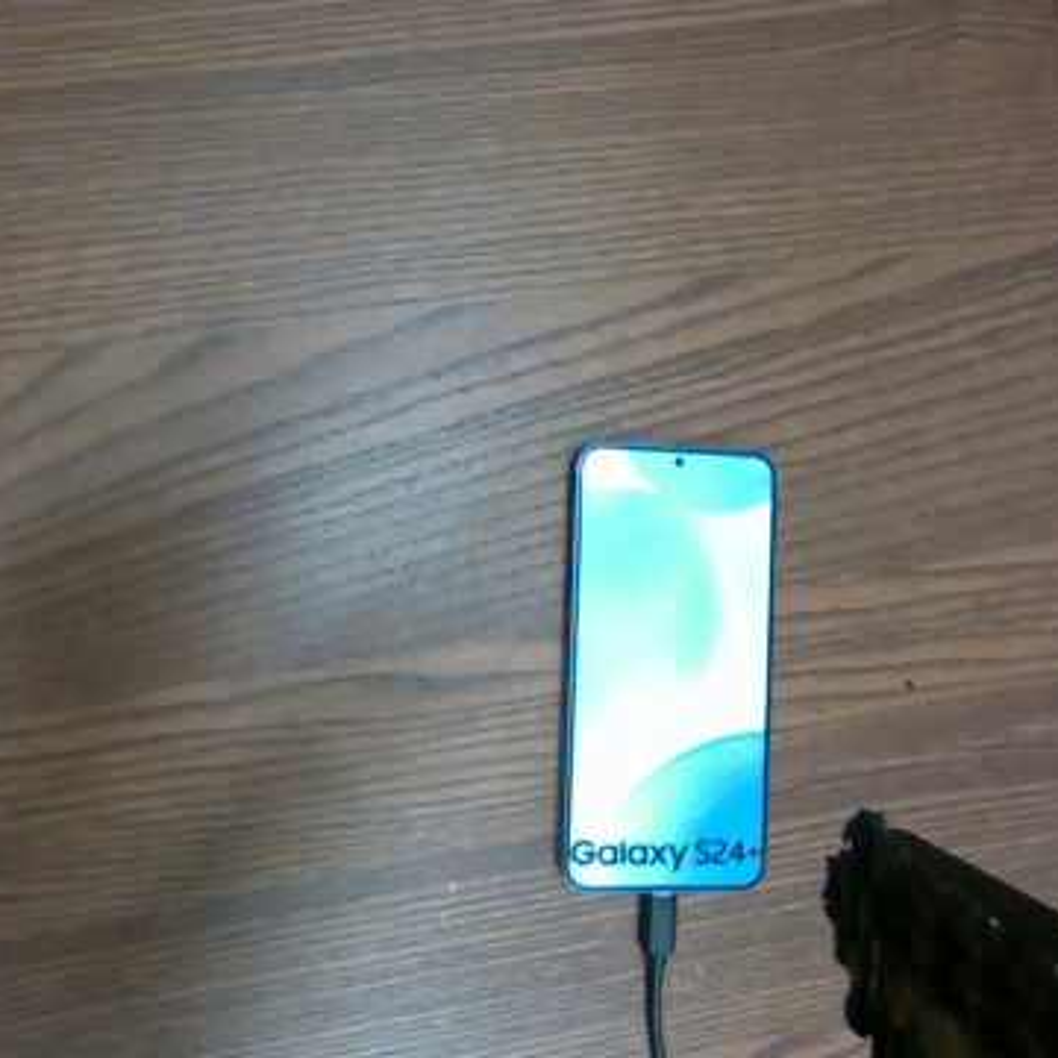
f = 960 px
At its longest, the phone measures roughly 158 mm.
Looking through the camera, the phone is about 340 mm away.
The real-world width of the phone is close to 75 mm.
